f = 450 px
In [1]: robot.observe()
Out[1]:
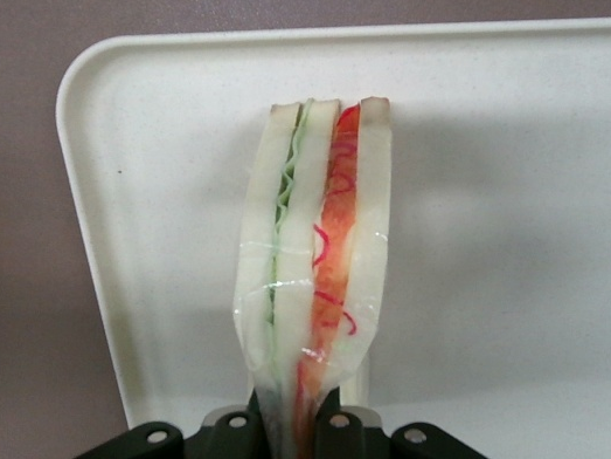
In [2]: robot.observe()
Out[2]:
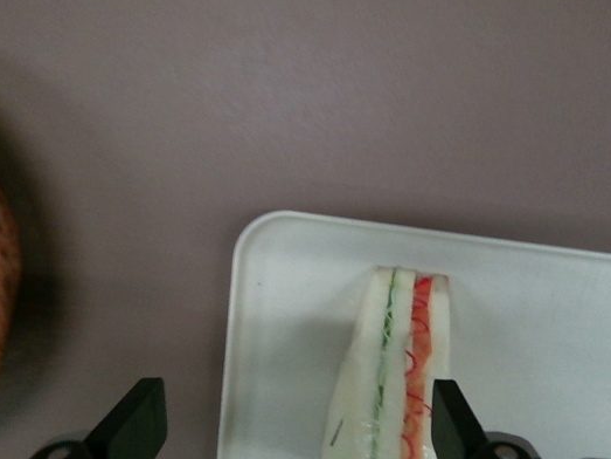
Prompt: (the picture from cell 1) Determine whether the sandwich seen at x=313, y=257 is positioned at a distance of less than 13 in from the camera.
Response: Yes

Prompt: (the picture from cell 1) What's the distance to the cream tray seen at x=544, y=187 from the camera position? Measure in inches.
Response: Roughly 7.4 in

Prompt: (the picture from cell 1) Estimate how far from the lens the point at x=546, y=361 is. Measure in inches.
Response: Roughly 8.5 in

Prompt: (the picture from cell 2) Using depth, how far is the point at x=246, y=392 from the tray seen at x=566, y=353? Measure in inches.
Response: Roughly 8.6 in

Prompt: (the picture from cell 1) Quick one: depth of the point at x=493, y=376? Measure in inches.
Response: Roughly 8.6 in

